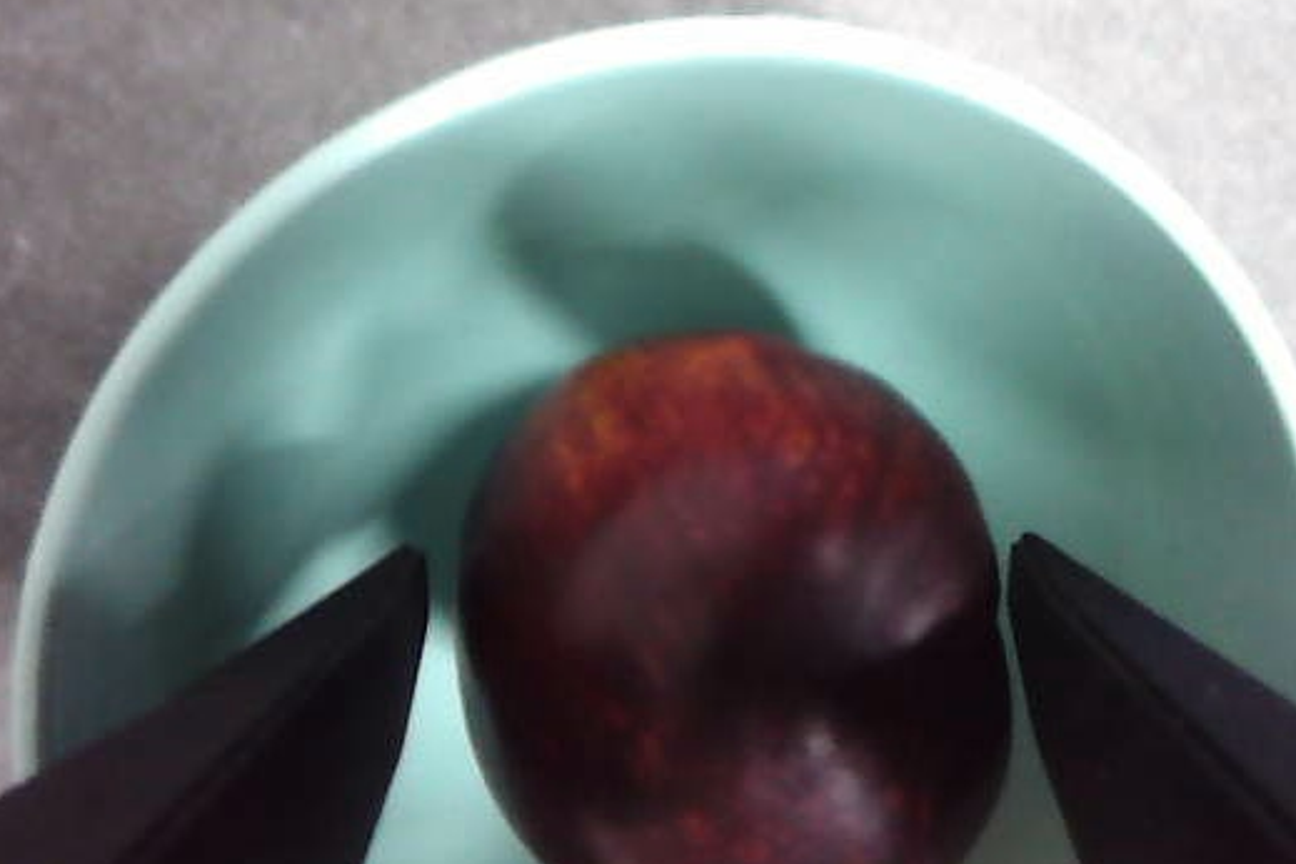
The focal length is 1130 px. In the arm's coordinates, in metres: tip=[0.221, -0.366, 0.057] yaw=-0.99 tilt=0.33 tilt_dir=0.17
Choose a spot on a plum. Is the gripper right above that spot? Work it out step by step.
Plum: at (737, 618)
Where the gripper would land: (731, 573)
Offset right in the picture ≈ -0.003 m
Offset up in the picture ≈ 0.003 m
Picture right, in the arm's axes = (cos(yaw), sin(yaw)) = (cos(-0.99), sin(-0.99)) = (0.549, -0.836)
Picture up, in the arm's axes = (-sin(yaw), cos(yaw)) = (0.836, 0.549)
Move = offset right × picture right + offset up × picture up = -0.003 × (0.549, -0.836) + 0.003 × (0.836, 0.549) = (0.001, 0.004) m
New position = tip + move = (0.221, -0.366) + (0.001, 0.004) = (0.222, -0.362) m
Distance to move = √(0.001² + 0.004²) = 0.004 m
Lined up (within 0.02 m)? 0.004 < 0.02, so yes
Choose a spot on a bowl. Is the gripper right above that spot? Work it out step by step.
Bowl: at (280, 350)
Where the gripper would land: (731, 573)
Offset right in the picture ≈ -0.046 m
Offset up in the picture ≈ 0.025 m
Picture right, in the arm's axes = (cos(yaw), sin(yaw)) = (cos(-0.99), sin(-0.99)) = (0.549, -0.836)
Picture up, in the arm's axes = (-sin(yaw), cos(yaw)) = (0.836, 0.549)
Move = offset right × picture right + offset up × picture up = -0.046 × (0.549, -0.836) + 0.025 × (0.836, 0.549) = (-0.004, 0.052) m
New position = tip + move = (0.221, -0.366) + (-0.004, 0.052) = (0.217, -0.314) m
Distance to move = √((-0.004)² + 0.052²) = 0.052 m
Lined up (within 0.02 m)? 0.052 ≥ 0.02, so no
